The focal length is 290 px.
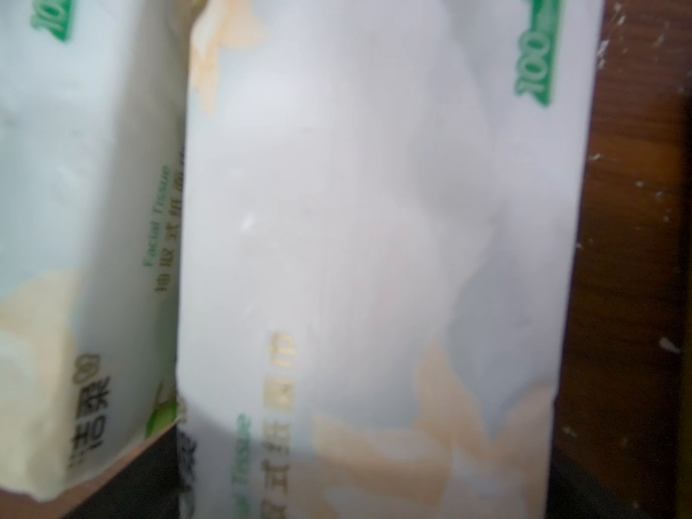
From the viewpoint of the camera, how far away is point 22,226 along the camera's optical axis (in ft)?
0.194

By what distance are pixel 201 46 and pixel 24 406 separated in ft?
0.262

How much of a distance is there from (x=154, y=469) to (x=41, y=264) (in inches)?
1.92

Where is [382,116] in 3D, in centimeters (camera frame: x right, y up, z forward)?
(0.7, 2.6, 5.7)

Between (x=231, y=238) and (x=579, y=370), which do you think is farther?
(x=579, y=370)

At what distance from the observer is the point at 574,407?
4.21 inches

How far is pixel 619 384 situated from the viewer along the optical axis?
0.348ft

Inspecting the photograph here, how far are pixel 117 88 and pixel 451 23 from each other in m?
0.072

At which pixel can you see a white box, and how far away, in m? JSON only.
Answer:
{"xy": [360, 225], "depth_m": 0.058}

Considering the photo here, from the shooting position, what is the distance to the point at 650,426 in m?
0.104

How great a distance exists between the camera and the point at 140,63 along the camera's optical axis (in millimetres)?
66

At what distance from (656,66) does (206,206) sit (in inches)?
6.49

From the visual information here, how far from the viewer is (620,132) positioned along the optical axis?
111 mm

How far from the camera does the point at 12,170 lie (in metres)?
0.060

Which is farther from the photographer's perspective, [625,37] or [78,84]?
[625,37]

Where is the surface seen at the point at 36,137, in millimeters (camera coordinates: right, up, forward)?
(-67, 24, 61)

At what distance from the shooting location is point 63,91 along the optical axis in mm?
62
